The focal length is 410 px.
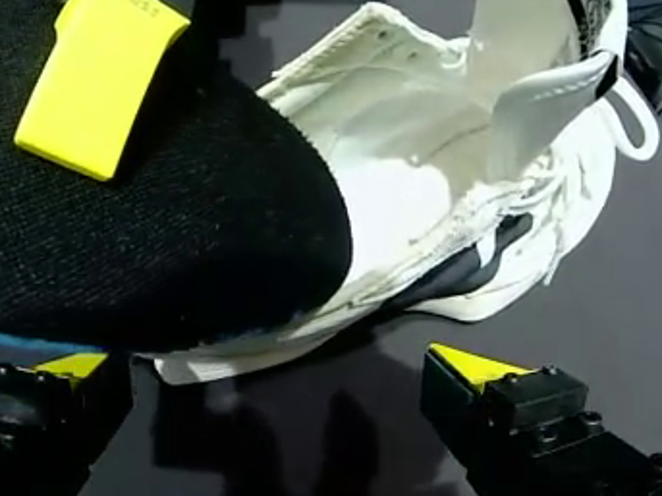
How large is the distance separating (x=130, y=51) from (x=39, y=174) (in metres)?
0.030

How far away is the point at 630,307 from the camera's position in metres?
0.222

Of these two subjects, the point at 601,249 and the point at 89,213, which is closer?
the point at 89,213

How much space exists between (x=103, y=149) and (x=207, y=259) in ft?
0.096

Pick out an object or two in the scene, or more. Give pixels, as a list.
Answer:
- shoe (502,112)

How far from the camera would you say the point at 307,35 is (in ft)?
0.859

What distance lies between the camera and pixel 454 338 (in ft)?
0.664

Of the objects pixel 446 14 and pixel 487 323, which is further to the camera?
pixel 446 14

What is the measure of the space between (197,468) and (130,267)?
0.471 ft

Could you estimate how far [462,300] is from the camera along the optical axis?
0.186m

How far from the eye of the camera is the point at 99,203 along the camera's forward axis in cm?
6.4

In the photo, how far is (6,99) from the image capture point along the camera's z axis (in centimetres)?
5.4

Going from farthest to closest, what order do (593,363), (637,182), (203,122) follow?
1. (637,182)
2. (593,363)
3. (203,122)

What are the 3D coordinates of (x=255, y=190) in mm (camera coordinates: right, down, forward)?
(-17, -13, 93)

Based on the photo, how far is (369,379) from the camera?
19.0 cm

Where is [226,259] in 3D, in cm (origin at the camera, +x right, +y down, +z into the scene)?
(-2.1, 0.3, 8.1)

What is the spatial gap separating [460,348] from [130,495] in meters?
0.180

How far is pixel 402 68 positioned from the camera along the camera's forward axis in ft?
0.428
